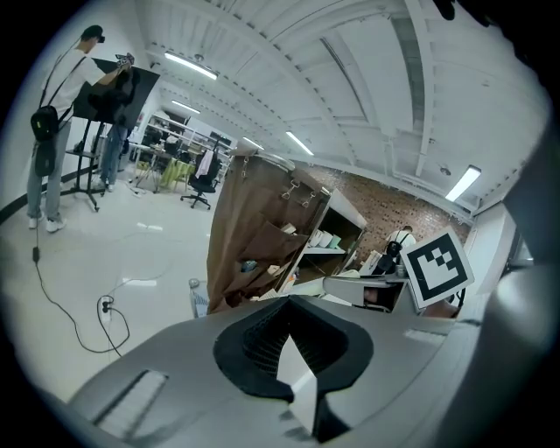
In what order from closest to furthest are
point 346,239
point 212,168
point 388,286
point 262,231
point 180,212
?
point 388,286 → point 262,231 → point 346,239 → point 180,212 → point 212,168

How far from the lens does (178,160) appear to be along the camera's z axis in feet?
7.086

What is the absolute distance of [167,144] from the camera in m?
2.727

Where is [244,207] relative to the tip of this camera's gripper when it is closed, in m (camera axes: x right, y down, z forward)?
(-0.111, -0.102, 0.252)

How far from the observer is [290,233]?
396mm

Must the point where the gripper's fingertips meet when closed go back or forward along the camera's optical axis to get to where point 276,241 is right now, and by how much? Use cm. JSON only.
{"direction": "forward", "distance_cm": 29.4}

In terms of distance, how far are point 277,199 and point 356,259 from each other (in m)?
3.323

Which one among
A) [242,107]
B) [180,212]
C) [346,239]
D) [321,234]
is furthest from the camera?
[242,107]

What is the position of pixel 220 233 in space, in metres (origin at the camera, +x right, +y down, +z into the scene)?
(-0.246, 0.033, 0.503)

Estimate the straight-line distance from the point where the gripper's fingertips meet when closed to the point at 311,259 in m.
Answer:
1.230

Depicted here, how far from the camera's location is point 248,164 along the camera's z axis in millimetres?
359

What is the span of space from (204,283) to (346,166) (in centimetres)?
400.3

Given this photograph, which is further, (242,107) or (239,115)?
(239,115)

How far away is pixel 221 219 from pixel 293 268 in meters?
0.376

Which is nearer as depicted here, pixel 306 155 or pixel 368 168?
pixel 368 168

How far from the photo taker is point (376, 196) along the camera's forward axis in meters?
2.865

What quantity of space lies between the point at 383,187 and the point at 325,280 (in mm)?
3755

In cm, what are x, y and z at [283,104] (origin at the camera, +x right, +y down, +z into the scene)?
(4.4, -274.9, 238.9)

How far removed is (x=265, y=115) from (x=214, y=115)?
214.7 centimetres

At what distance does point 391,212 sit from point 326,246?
9.749ft

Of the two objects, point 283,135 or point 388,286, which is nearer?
point 388,286

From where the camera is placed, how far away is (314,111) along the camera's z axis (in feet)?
7.178

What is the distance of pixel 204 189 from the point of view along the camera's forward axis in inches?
91.90

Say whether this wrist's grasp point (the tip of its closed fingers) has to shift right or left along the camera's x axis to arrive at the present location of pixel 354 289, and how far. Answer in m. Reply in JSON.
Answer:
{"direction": "right", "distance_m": 0.089}

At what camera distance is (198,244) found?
4.476 ft

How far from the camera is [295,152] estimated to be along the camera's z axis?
436.4 cm

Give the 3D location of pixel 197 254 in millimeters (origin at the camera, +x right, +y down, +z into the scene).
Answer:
(-862, 300, 1212)
